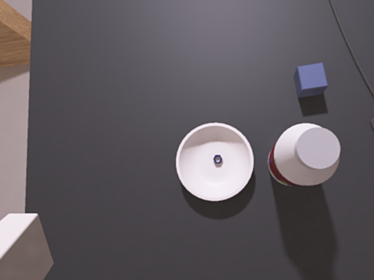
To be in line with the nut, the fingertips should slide 0.3 centimeters right.
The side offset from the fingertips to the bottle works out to 6.5 centimeters right.
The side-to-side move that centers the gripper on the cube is 10.7 centimeters right.
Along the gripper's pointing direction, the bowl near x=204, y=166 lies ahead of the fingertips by 22.2 centimeters.
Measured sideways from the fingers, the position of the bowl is 1.0 centimeters left.
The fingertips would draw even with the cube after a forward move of 24.2 centimeters.
